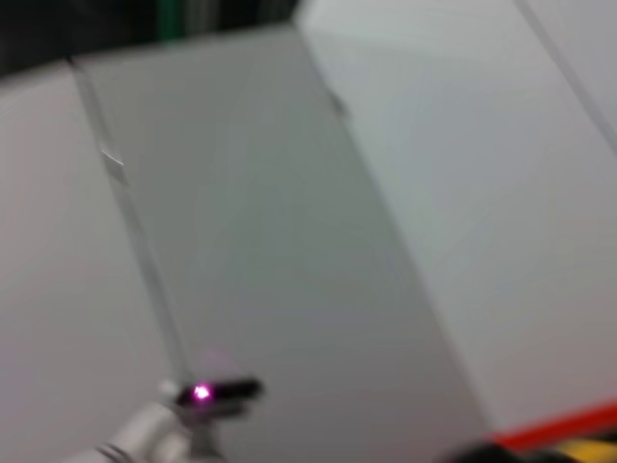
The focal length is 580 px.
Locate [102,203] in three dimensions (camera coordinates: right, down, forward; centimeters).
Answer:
(-28.6, -4.0, 79.1)

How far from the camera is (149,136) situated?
0.851 meters

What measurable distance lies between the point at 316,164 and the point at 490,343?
0.369 metres

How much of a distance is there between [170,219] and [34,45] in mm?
1291

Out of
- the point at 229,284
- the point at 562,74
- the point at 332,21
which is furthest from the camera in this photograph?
the point at 332,21

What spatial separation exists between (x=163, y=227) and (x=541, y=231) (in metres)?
0.492

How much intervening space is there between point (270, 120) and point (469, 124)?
0.306 meters

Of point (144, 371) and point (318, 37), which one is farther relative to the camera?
point (318, 37)

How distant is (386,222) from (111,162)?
1.343 ft

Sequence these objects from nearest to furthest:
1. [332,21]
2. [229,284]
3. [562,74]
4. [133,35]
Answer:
[562,74] → [229,284] → [332,21] → [133,35]

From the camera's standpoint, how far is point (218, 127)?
34.86 inches

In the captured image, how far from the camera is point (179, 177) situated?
32.88 inches

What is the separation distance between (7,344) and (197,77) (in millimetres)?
471

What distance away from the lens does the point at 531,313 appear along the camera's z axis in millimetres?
769

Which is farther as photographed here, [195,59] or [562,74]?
[195,59]

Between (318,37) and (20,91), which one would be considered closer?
(20,91)

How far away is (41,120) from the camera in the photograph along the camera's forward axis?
0.822 m

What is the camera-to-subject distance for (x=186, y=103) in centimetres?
89.0

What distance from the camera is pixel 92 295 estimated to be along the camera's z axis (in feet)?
2.418

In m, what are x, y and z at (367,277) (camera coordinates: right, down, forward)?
(0.077, 0.065, 0.851)

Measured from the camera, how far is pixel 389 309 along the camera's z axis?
84.0cm

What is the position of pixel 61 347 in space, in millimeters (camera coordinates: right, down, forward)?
(-302, 137, 701)

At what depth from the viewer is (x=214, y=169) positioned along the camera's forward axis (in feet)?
2.803
